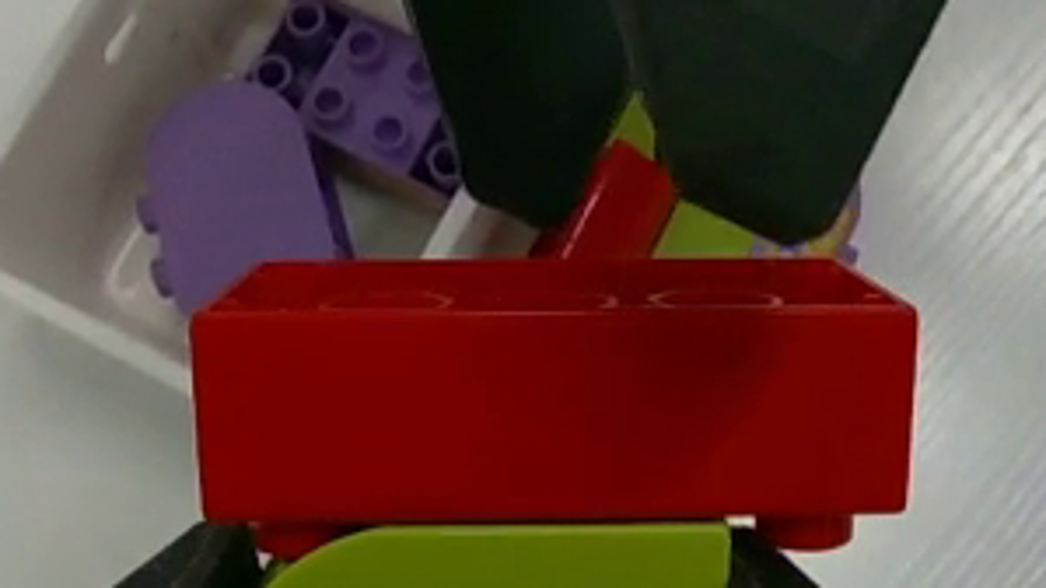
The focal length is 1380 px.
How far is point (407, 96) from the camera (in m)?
0.324
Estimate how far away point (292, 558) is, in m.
0.124
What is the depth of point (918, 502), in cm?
31.8
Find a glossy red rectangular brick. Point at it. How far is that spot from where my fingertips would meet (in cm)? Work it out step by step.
Where the fingertips would meet: pixel (479, 558), depth ≈ 14.9 cm
Glossy red rectangular brick: pixel (369, 393), depth ≈ 11.8 cm
Forward = object depth - fingertip depth = 11.8 - 14.9 = -3.1 cm
Right of the fingertips ≈ -0.8 cm
Down from the fingertips ≈ -1.8 cm
Straight-line distance = √(forward² + right² + down²) = √((-3.1)² + (-0.8)² + (-1.8)²) = 3.7 cm
